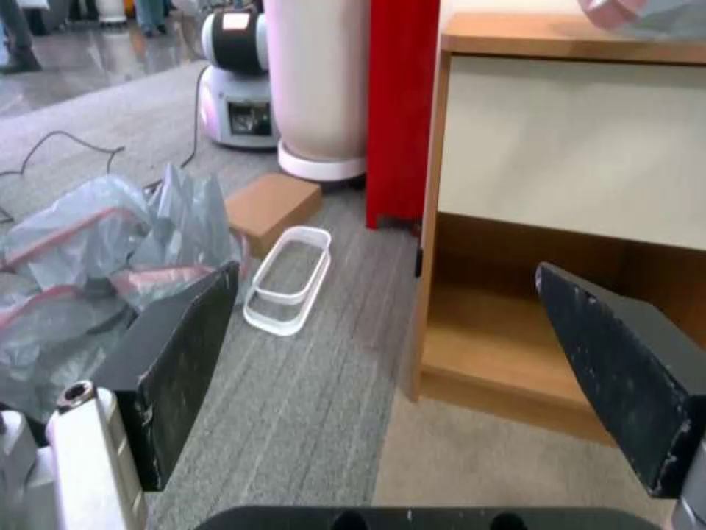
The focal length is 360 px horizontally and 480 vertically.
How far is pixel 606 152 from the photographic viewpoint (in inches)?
15.61

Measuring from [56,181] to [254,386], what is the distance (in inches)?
49.85

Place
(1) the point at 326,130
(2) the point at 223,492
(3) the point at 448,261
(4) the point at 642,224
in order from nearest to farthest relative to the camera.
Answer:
(4) the point at 642,224 → (2) the point at 223,492 → (3) the point at 448,261 → (1) the point at 326,130

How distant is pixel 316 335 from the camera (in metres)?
0.74

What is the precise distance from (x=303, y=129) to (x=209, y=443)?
0.75 m

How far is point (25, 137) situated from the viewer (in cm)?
171.2

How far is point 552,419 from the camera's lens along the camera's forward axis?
0.57 meters

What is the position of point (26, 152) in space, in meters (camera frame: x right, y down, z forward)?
(-1.432, -0.365, 1.576)

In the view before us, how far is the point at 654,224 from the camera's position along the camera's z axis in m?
0.41

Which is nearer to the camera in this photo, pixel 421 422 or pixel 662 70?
pixel 662 70

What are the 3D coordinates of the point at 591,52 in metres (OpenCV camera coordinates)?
(0.235, -0.156, 0.355)

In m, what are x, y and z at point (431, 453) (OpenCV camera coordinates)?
(0.121, 0.220, 0.560)

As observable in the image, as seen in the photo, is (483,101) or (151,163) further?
(151,163)

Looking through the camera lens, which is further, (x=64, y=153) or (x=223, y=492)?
(x=64, y=153)

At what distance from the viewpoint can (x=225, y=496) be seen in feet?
1.66

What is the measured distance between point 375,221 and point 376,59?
324 millimetres

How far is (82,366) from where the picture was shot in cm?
61.6

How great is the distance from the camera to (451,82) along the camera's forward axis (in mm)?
412

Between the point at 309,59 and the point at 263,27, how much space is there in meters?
0.35

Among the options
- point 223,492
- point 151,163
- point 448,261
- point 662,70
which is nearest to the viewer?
point 662,70

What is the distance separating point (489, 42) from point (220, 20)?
1.18 meters

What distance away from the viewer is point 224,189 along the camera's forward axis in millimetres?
1262

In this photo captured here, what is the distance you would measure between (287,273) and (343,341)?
0.23 m
